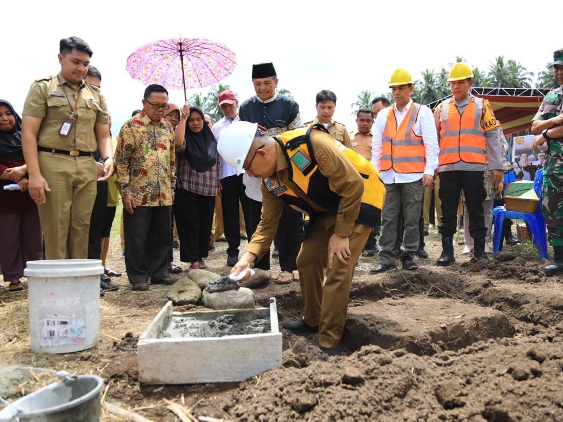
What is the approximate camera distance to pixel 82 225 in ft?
13.0

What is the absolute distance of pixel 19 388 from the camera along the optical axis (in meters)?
2.40

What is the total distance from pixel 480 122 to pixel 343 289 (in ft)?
11.6

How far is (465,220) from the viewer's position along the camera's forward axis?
20.8 ft

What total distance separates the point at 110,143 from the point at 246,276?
2243mm

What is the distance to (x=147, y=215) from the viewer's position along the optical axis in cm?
480

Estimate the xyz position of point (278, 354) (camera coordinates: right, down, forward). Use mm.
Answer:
(-16, 814, 2528)

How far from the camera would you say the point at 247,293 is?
401cm

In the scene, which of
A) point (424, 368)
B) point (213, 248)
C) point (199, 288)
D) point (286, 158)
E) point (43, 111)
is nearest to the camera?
point (424, 368)

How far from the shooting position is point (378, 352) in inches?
103

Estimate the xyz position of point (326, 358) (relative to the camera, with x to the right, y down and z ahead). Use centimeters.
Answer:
(30, 97, 293)

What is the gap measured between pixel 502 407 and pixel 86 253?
341 centimetres

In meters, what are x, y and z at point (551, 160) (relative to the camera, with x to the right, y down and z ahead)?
(2.80, -0.53, 4.56)

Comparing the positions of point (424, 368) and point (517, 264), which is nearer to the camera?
point (424, 368)

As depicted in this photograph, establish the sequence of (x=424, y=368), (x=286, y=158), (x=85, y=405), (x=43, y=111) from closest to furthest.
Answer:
(x=85, y=405), (x=424, y=368), (x=286, y=158), (x=43, y=111)

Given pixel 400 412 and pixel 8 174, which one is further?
pixel 8 174

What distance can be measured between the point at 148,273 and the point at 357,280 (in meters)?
2.33

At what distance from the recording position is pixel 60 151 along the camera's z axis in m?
3.85

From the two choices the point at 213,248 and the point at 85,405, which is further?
the point at 213,248

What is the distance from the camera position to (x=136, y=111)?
19.1 feet

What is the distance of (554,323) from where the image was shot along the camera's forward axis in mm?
3351

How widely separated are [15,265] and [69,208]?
138cm

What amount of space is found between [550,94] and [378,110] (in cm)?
318
